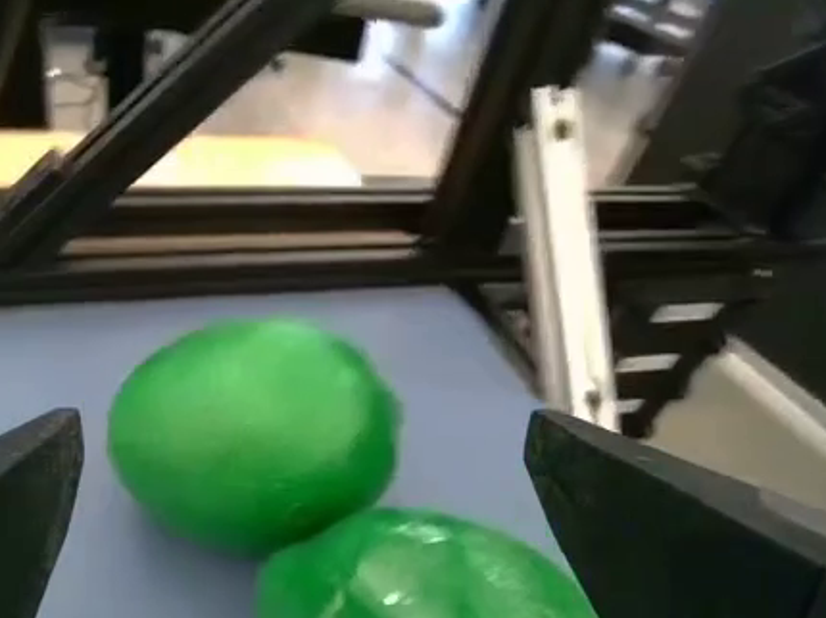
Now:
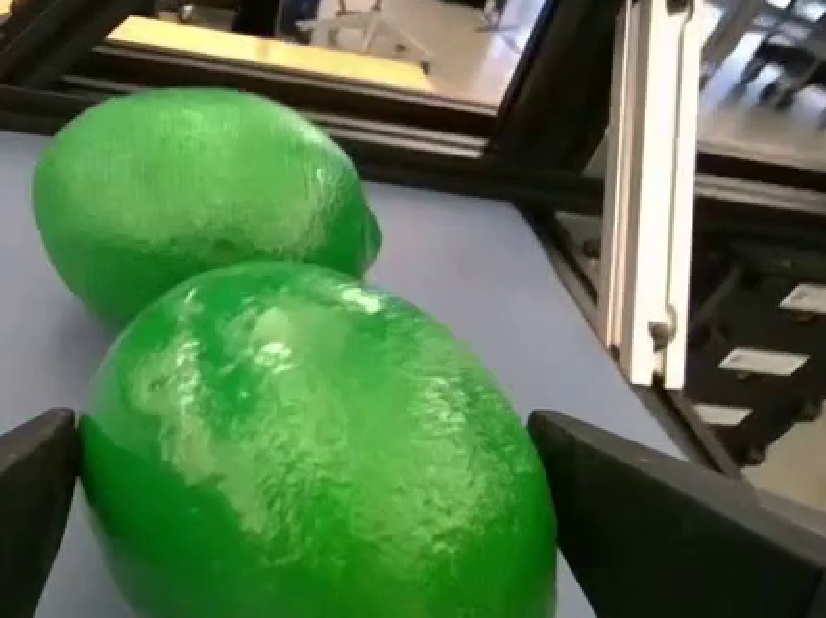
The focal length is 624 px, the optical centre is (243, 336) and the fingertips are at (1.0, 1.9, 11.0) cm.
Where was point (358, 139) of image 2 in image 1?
[315, 257]
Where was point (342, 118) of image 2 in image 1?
[293, 231]
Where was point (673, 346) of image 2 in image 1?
[603, 405]
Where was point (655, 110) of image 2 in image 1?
[560, 221]
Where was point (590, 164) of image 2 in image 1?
[501, 242]
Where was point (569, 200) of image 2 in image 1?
[490, 275]
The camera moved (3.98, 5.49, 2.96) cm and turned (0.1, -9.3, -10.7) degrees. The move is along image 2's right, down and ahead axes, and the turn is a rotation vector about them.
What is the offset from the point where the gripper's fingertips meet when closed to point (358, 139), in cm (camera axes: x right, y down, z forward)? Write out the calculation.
Same point in image 1: (315, 257)
Lens distortion: small
With the camera's turn undone = (315, 257) rotated by (-0.1, 9.3, 10.7) degrees = (434, 280)
Shift in y = 280 - 139 = 141 px
Pixels from centre = 280 - 336 = -56 px
Depth = (focal length * move down - pixels from centre * move ahead) / shift = (624 * 5.49 - (-56) * 2.96) / 141 = (3425.76 - (-165.76)) / 141 = 3591.52 / 141 = 25.5 cm
Right of the camera = (x - centre x) * depth / focal length = (358 - 243) * 25.5 / 624 = 4.7 cm
Down from the camera = (y - centre y) * depth / focal length = (139 - 336) * 25.5 / 624 = -8.1 cm
From the fingertips = (right, down, depth) - fingertips = (4.7, -8.1, 25.5) - (1.0, 1.9, 11.0) = (3.7, -10.0, 14.5) cm
Between the fingers? no
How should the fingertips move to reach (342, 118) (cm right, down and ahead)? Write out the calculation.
Same point in image 1: (293, 231)
Lens distortion: small
With the camera's turn undone = (293, 231) rotated by (-0.1, 9.3, 10.7) degrees = (416, 250)
Shift in y = 250 - 118 = 132 px
Pixels from centre = 250 - 336 = -86 px
Depth = (focal length * move down - pixels from centre * move ahead) / shift = (624 * 5.49 - (-86) * 2.96) / 132 = (3425.76 - (-254.56)) / 132 = 3680.32 / 132 = 27.9 cm
Right of the camera = (x - centre x) * depth / focal length = (342 - 243) * 27.9 / 624 = 4.4 cm
Down from the camera = (y - centre y) * depth / focal length = (118 - 336) * 27.9 / 624 = -9.7 cm
From the fingertips = (right, down, depth) - fingertips = (4.4, -9.7, 27.9) - (1.0, 1.9, 11.0) = (3.4, -11.6, 16.9) cm
Between the fingers? no
